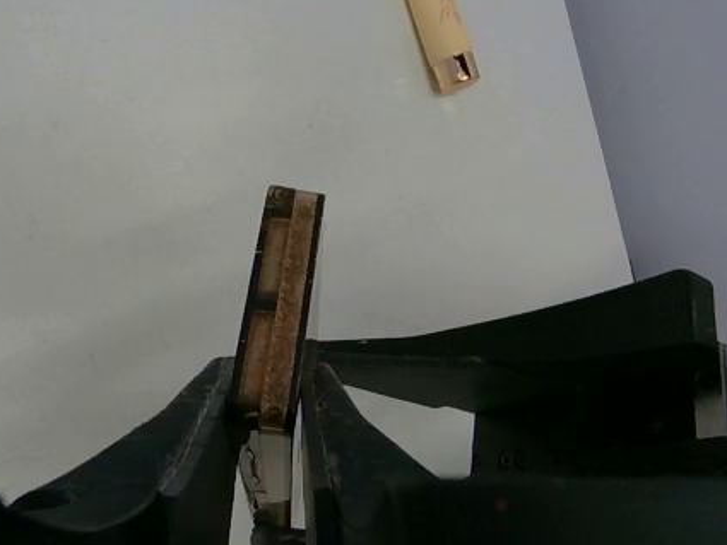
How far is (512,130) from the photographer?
0.617 m

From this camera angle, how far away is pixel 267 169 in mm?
424

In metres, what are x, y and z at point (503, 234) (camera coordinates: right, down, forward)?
(0.119, -0.032, 0.589)

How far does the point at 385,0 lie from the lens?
52.1 centimetres

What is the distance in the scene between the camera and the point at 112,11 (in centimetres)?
36.3

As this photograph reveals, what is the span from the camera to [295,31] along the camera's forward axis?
45.4 cm

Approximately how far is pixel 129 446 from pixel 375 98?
0.439 m

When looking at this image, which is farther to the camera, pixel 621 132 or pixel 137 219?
pixel 621 132

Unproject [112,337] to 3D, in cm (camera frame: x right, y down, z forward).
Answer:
(-13.3, 3.4, 34.1)

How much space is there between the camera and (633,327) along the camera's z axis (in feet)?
0.599

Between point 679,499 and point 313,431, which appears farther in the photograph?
point 313,431

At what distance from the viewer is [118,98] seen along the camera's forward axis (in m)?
0.360

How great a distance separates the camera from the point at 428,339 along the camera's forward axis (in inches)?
8.07

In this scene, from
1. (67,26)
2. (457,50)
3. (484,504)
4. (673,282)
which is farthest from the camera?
(457,50)

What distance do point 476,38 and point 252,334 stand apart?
1.747ft

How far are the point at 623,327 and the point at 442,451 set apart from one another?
34.4 centimetres

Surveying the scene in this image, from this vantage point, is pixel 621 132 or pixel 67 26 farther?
pixel 621 132

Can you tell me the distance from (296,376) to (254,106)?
33.2 cm

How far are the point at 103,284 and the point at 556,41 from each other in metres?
0.531

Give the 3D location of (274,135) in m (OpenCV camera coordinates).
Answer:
(-0.058, -0.088, 0.432)

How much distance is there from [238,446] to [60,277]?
0.237 meters

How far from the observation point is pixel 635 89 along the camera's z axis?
0.748 meters

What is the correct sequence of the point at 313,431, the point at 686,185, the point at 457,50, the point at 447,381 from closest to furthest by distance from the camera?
the point at 313,431
the point at 447,381
the point at 457,50
the point at 686,185
